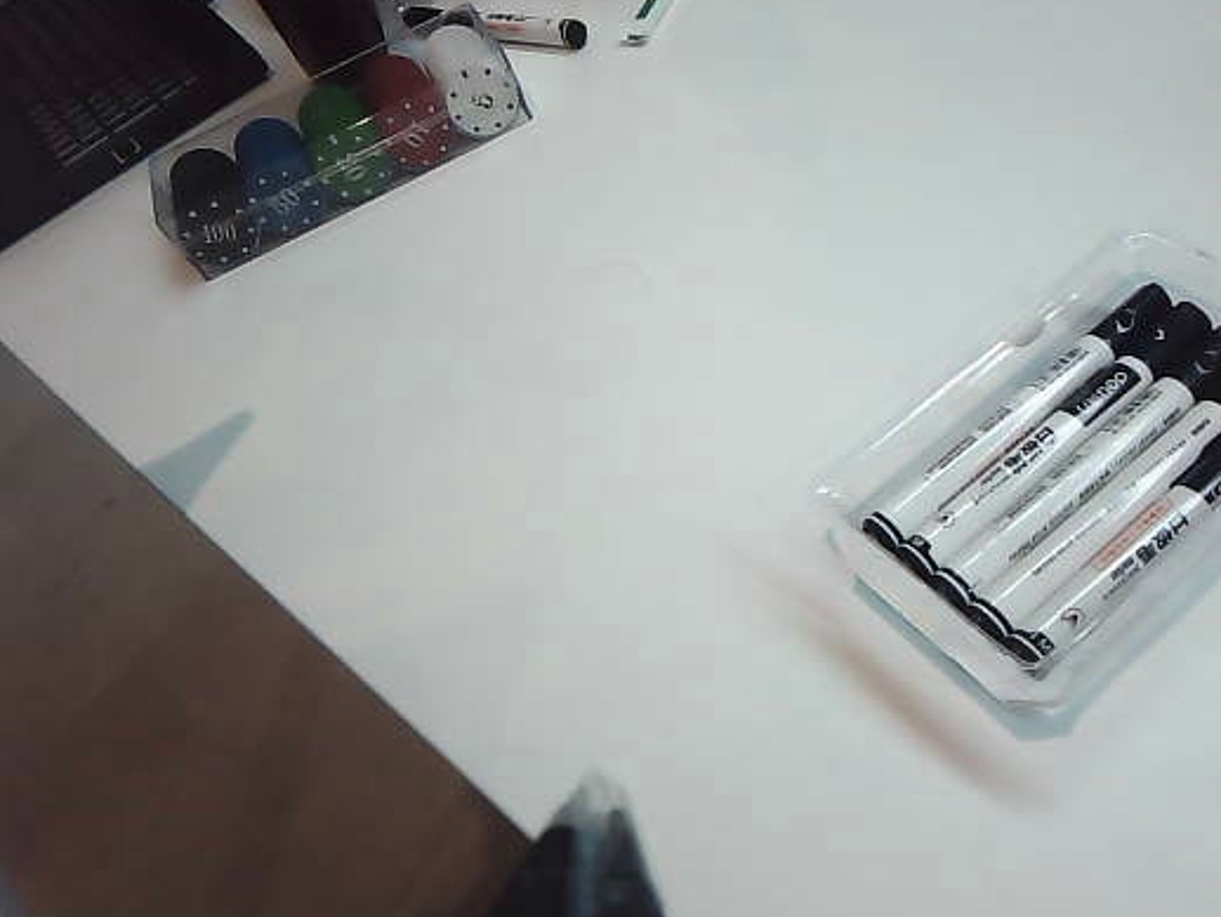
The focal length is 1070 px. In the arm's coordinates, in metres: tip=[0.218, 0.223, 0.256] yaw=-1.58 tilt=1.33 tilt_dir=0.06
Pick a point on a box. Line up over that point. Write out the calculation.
Box: pixel (1031, 701)
Where the gripper would land: below the picture
Offset right in the picture ≈ 0.052 m
Offset up in the picture ≈ 0.119 m
Picture right, in the arm's axes = (cos(yaw), sin(yaw)) = (cos(-1.58), sin(-1.58)) = (-0.009, -1.000)
Picture up, in the arm's axes = (-sin(yaw), cos(yaw)) = (1.000, -0.009)
Move = offset right × picture right + offset up × picture up = 0.052 × (-0.009, -1.000) + 0.119 × (1.000, -0.009) = (0.119, -0.053) m
New position = tip + move = (0.218, 0.223) + (0.119, -0.053) = (0.337, 0.170) m
Distance to move = √(0.119² + (-0.053)²) = 0.130 m
Lined up before moving (within 0.02 m)? 0.130 ≥ 0.02, so no
